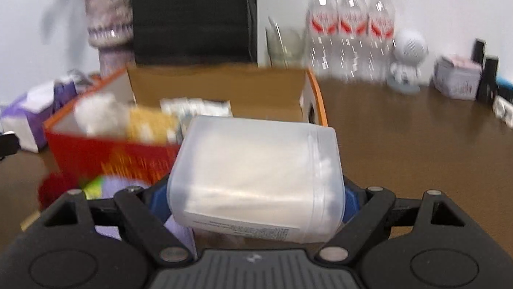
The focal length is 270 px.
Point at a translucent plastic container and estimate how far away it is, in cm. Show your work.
Location: (258, 176)
Edge pixels: (171, 170), (345, 187)
Apparent size = sqrt((345 - 171)**2 + (187 - 170)**2) = 175 px
Physical size ~ 7.4 cm
Depth = focal length * physical size / apparent size = 270 * 7.4 / 175 = 11.4 cm
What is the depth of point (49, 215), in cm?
6.6
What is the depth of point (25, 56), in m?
0.74
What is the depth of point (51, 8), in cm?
65.0
